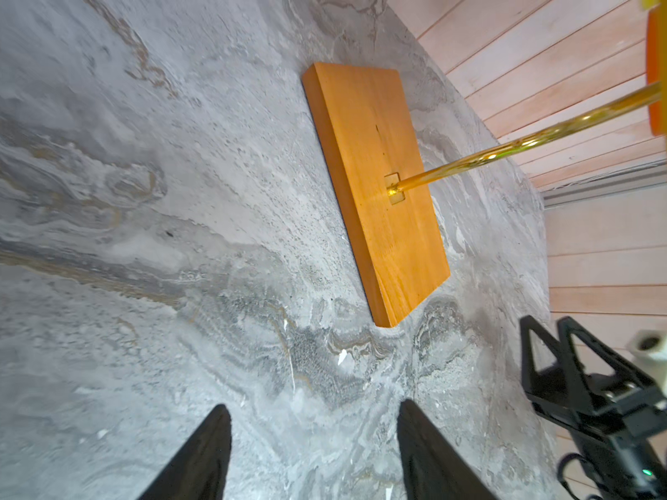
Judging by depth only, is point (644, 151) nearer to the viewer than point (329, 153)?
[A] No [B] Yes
A
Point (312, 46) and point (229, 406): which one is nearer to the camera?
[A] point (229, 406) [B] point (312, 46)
A
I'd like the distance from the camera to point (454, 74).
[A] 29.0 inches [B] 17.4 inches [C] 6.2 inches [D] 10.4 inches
B
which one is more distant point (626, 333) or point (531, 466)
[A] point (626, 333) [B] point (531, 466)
A
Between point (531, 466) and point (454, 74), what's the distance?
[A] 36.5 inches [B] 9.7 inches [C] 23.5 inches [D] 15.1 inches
C
